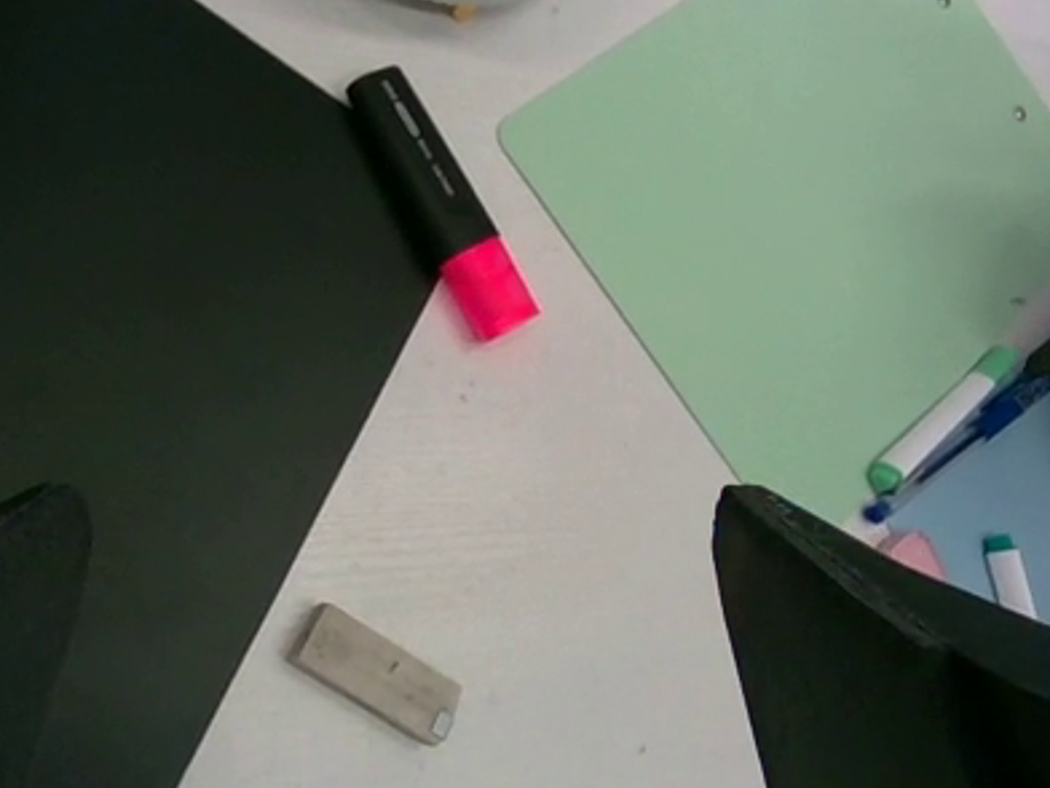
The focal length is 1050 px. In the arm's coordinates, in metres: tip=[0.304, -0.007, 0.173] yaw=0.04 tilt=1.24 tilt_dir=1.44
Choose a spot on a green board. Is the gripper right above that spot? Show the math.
Green board: pixel (815, 178)
Going straight down, the gripper lands at: (153, 623)
Offset right in the image ≈ 0.279 m
Offset up in the image ≈ 0.208 m
Image right, in the arm's axes = (cos(yaw), sin(yaw)) = (cos(0.04), sin(0.04)) = (0.999, 0.040)
Image up, in the arm's axes = (-sin(yaw), cos(yaw)) = (-0.040, 0.999)
Move = offset right · image right + offset up · image up = 0.279 · (0.999, 0.040) + 0.208 · (-0.040, 0.999) = (0.270, 0.219) m
Goal = tip + move = (0.304, -0.007) + (0.270, 0.219) = (0.574, 0.212) m
Length of the move = √(0.270² + 0.219²) = 0.348 m
Lined up (within 0.02 m)? 0.348 ≥ 0.02, so no
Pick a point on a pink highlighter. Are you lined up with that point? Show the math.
Pink highlighter: pixel (459, 237)
Going straight down, the gripper lands at: (153, 623)
Offset right in the image ≈ 0.091 m
Offset up in the image ≈ 0.134 m
Image right, in the arm's axes = (cos(yaw), sin(yaw)) = (cos(0.04), sin(0.04)) = (0.999, 0.040)
Image up, in the arm's axes = (-sin(yaw), cos(yaw)) = (-0.040, 0.999)
Move = offset right · image right + offset up · image up = 0.091 · (0.999, 0.040) + 0.134 · (-0.040, 0.999) = (0.086, 0.138) m
Goal = tip + move = (0.304, -0.007) + (0.086, 0.138) = (0.390, 0.131) m
Length of the move = √(0.086² + 0.138²) = 0.163 m
Lined up (within 0.02 m)? 0.163 ≥ 0.02, so no
